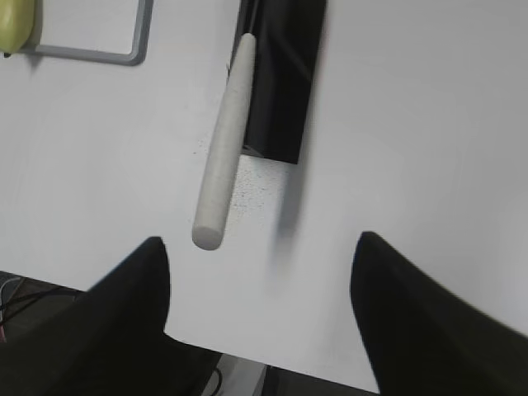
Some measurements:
the banana or the handle nearer camera = handle
the handle width (millimetres) = 18
the handle real-world length (millimetres) = 131
direct distance the banana at pixel (17,12)–the handle at pixel (228,136) (millimetres) = 281
